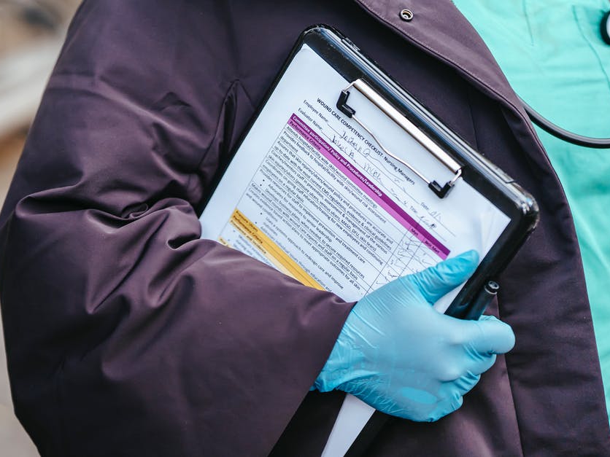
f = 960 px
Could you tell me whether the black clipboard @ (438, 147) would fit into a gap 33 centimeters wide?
yes

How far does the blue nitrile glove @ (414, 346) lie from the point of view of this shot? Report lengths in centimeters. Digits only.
82.2

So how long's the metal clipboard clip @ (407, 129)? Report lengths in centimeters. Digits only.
11.9

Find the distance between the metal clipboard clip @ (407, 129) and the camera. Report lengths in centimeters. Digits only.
78.8

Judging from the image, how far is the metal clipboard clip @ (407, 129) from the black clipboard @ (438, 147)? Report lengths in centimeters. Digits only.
3.0

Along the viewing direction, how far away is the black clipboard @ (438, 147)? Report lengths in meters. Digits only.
0.780

